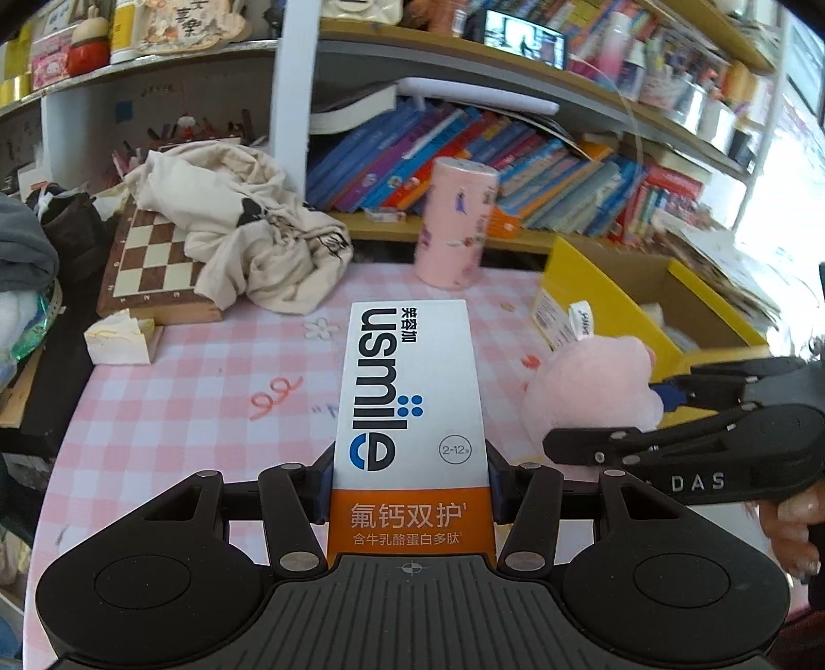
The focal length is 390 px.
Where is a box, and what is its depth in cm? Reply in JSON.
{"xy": [411, 480], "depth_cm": 11.4}
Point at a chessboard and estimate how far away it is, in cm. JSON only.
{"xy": [150, 278], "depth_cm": 33.2}
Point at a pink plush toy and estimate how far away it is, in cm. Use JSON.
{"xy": [594, 382], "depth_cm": 17.6}
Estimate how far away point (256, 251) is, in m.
0.38
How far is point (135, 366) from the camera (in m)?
0.31
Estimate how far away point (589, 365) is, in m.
0.18
